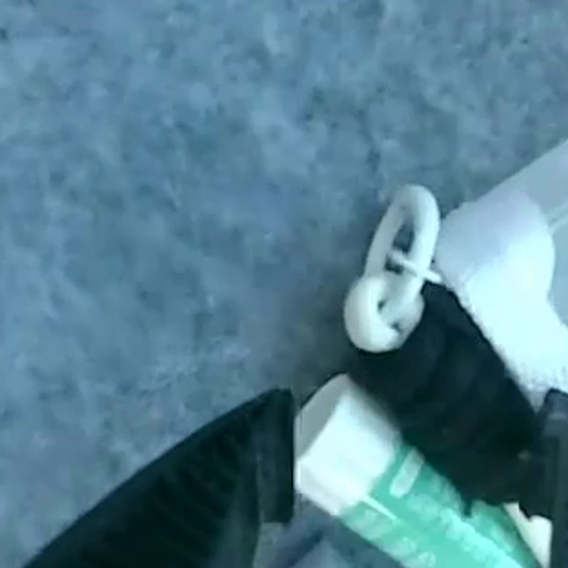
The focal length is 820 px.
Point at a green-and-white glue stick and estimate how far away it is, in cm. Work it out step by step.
Location: (359, 470)
Edge pixels: (382, 550), (443, 478)
Span in the image = sqrt((443 - 382)^2 + (550 - 478)^2) = 94 px
Physical span ≈ 1.6 cm
Depth = focal length * physical span / span in the image = 820 * 1.6 / 94 = 14.0 cm
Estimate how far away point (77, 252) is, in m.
0.138
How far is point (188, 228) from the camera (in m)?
0.139
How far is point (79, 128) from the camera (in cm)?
13.5
